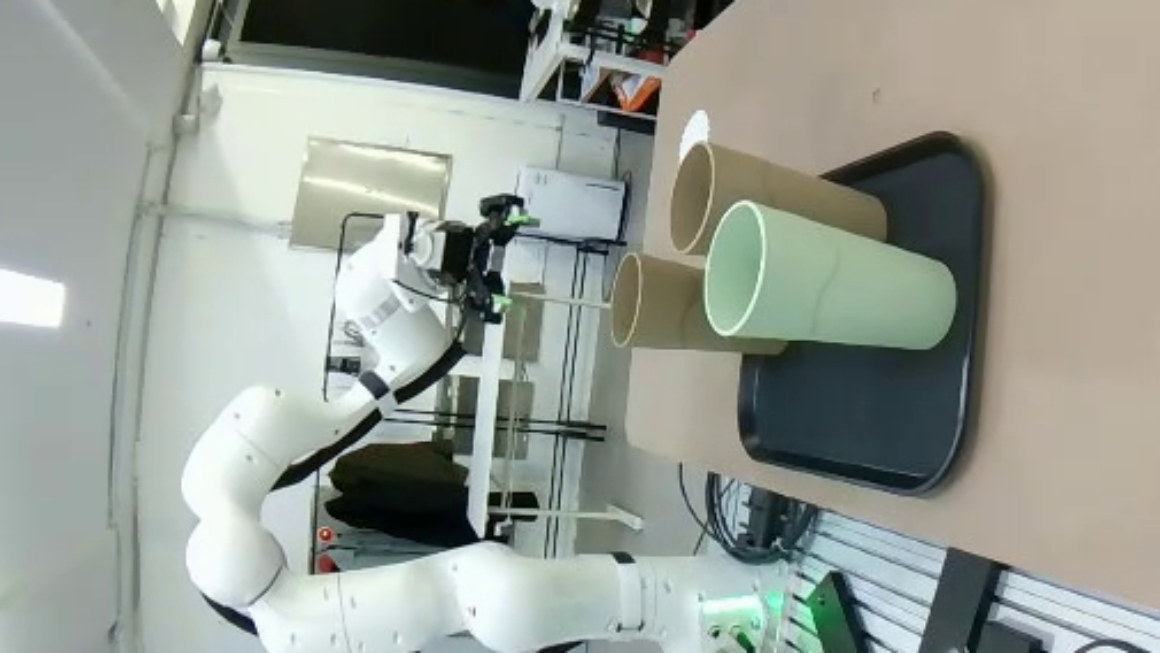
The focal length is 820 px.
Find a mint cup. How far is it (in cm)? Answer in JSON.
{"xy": [832, 286], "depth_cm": 49.6}
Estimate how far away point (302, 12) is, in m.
4.034
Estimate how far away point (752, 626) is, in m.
1.028
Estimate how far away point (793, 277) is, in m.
0.482
